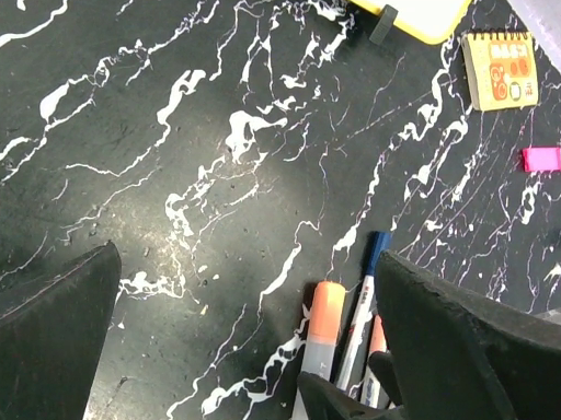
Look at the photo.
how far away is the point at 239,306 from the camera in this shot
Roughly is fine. approximately 31 cm
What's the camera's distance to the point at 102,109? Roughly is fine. approximately 27 cm
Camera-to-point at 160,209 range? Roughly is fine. approximately 29 cm
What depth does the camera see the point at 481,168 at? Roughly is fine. approximately 45 cm
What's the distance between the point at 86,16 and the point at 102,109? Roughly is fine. approximately 6 cm
